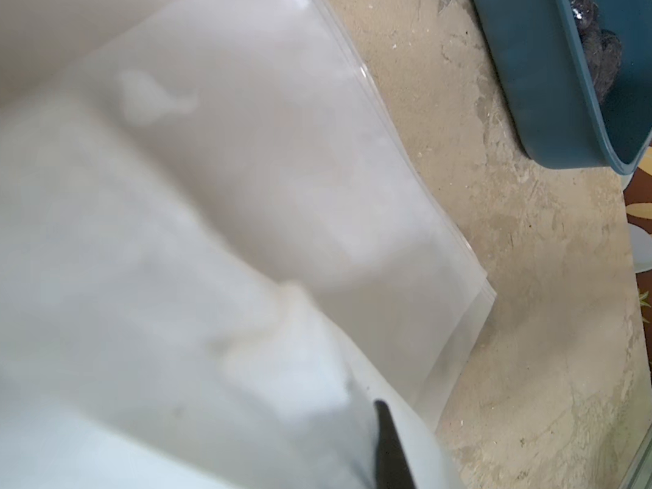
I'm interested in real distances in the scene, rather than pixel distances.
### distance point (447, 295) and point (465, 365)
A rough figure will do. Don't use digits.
Five centimetres

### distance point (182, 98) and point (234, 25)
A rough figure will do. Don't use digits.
Four centimetres

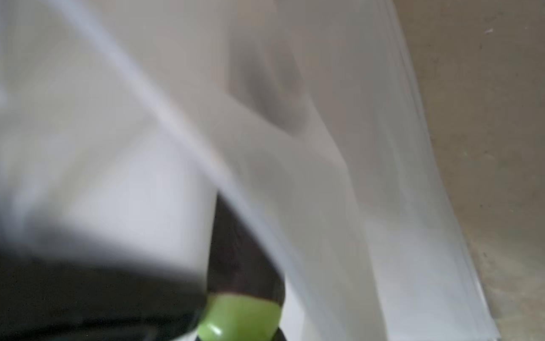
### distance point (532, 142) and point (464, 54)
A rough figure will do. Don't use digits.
Six centimetres

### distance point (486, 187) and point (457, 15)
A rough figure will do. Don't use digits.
Nine centimetres

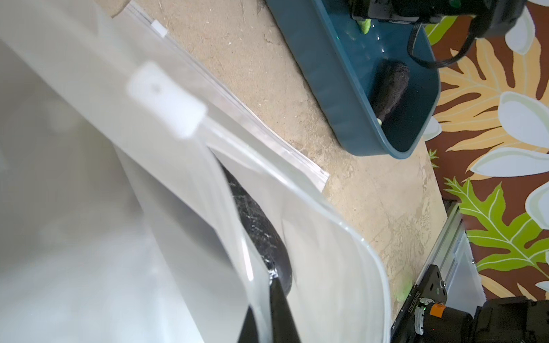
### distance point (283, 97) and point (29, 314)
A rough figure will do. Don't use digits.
Twenty-six centimetres

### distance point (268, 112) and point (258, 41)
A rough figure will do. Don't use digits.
Eight centimetres

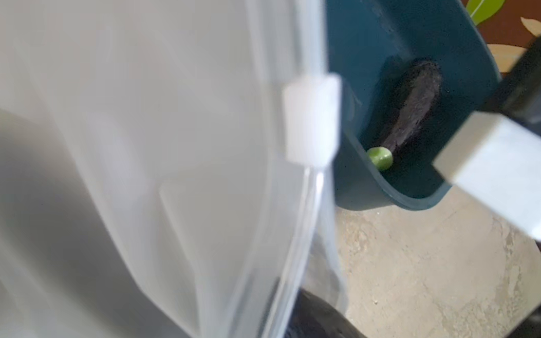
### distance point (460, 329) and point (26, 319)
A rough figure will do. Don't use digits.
Thirty-eight centimetres

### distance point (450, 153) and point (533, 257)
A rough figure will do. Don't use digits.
Forty-eight centimetres

